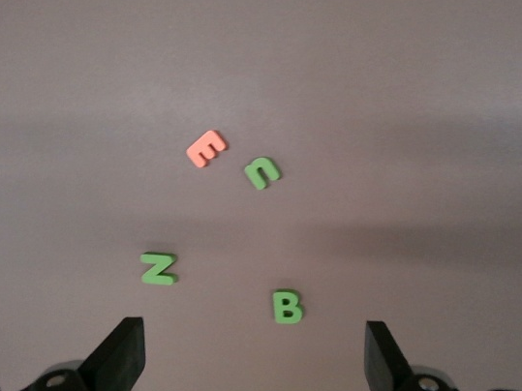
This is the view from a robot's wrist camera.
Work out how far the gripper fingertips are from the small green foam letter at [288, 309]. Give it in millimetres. 182
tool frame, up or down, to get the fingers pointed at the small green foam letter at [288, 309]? down
